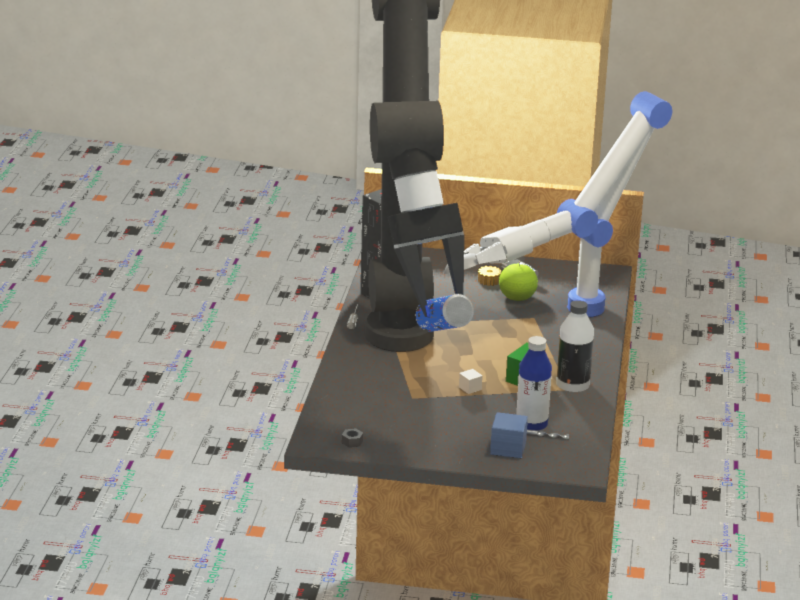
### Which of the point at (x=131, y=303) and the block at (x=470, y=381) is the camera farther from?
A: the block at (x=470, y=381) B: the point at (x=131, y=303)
B

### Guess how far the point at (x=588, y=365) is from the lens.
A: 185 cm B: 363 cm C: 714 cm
B

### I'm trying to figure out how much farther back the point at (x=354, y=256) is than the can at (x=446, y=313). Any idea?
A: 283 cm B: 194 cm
A

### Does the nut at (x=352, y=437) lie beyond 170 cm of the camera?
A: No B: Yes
B

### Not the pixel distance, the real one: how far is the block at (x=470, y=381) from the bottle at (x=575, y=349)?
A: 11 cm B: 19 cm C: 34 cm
B

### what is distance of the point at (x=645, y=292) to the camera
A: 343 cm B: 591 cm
B

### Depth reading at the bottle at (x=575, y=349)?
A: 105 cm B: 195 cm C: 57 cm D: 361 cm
D

